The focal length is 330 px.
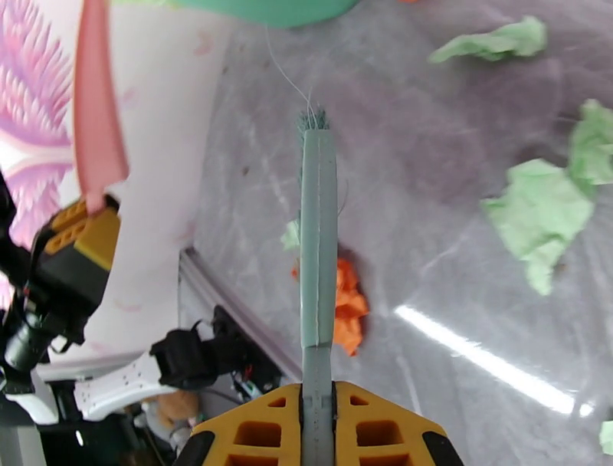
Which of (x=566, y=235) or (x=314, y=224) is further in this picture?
(x=566, y=235)

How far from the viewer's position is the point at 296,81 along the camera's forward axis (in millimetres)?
382

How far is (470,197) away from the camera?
0.235m

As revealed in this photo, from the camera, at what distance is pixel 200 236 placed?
2.008ft

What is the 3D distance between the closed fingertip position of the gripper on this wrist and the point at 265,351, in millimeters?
388

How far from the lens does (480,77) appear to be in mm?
215

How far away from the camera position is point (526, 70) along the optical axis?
183mm

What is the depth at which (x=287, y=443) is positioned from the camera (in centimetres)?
6.0

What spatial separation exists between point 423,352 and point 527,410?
0.389 feet

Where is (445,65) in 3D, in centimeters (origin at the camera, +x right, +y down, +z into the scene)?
(11.5, -14.7, 23.7)

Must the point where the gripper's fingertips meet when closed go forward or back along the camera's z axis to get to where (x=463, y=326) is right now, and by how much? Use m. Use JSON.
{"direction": "forward", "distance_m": 0.151}

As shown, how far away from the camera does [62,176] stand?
18.54 inches

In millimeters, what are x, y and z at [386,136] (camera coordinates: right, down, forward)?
(67, -91, 291)

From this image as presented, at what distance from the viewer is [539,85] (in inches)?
7.00

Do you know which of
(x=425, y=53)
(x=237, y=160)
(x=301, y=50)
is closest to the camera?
(x=425, y=53)

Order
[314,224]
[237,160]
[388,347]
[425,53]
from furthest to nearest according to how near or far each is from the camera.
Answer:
[237,160]
[388,347]
[425,53]
[314,224]

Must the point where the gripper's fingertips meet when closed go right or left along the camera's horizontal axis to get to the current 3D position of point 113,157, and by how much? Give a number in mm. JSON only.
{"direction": "left", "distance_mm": 104}

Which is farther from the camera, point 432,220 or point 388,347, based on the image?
point 388,347

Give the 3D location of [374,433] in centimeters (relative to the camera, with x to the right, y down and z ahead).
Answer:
(1.5, 5.2, 7.1)

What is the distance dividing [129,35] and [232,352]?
61.6 centimetres

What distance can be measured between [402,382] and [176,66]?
664mm

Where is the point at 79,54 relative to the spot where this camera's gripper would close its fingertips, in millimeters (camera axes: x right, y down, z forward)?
(-105, -127, 2)

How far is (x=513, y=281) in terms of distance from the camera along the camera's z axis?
209mm

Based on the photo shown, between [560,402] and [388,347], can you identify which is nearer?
[560,402]

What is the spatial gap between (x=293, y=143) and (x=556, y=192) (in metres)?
0.304

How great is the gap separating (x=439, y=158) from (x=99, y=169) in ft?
0.810

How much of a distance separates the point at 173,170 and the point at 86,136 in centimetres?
55.9
